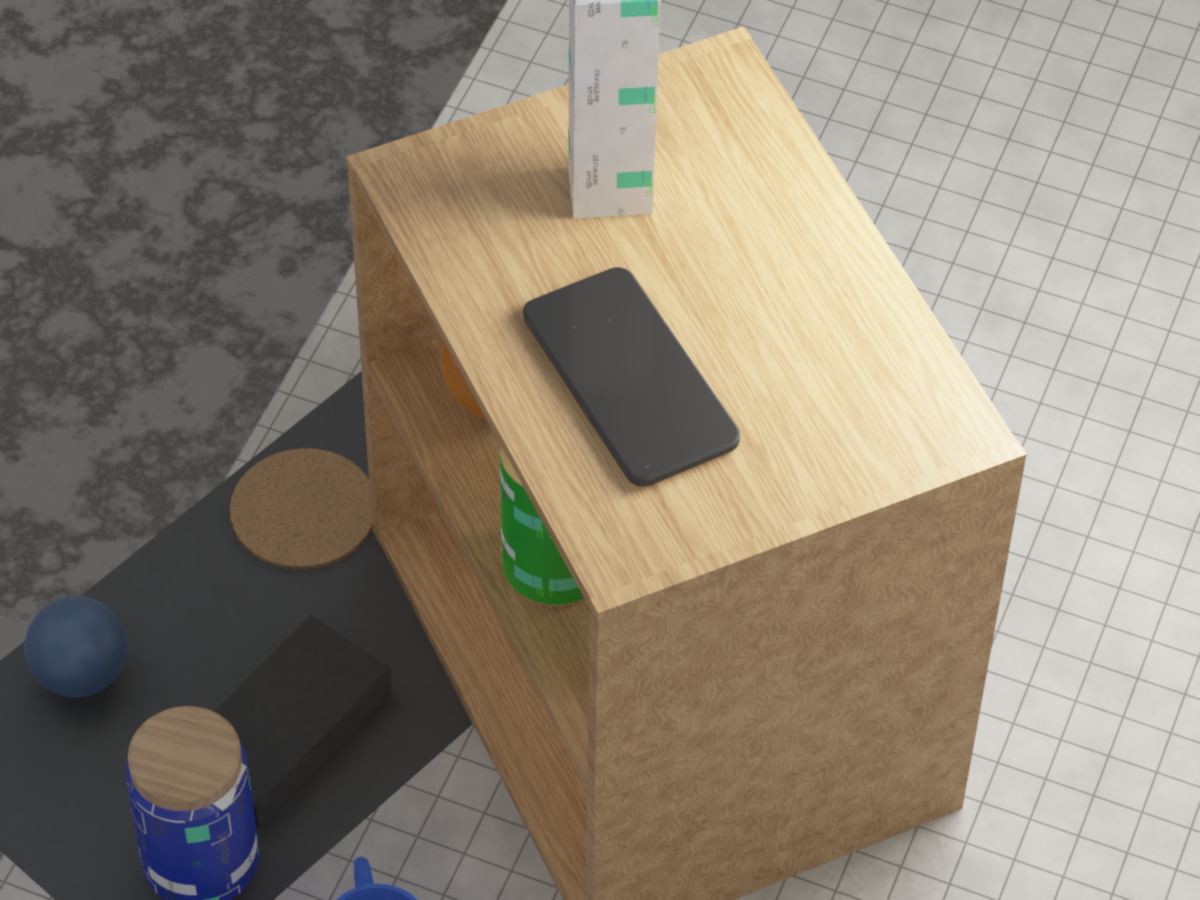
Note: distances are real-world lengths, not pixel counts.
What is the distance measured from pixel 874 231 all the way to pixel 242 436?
159.4 centimetres

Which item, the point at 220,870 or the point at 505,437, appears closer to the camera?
the point at 505,437

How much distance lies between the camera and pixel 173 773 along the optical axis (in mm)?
2127

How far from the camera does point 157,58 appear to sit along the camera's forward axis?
3879mm

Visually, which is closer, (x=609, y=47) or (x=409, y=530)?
(x=609, y=47)

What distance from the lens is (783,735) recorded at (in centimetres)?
209.3

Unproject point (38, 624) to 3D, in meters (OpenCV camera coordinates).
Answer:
(-0.365, 0.114, 2.280)

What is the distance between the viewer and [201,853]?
216.2cm

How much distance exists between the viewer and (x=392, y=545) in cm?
238.0

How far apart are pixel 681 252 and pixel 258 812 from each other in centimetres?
47.7

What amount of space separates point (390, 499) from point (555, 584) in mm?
288

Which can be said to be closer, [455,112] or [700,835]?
[700,835]

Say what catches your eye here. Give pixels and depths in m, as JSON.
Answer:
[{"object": "jar", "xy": [192, 805], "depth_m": 2.122}, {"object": "phone", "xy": [631, 376], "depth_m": 1.986}]

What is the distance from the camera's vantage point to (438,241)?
205.6 cm

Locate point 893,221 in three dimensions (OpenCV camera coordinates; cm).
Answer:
(21.6, -16.8, 257.4)

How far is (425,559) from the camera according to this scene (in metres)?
2.374

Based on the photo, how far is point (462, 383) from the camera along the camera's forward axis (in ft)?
7.112

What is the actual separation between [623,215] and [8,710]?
0.563 meters
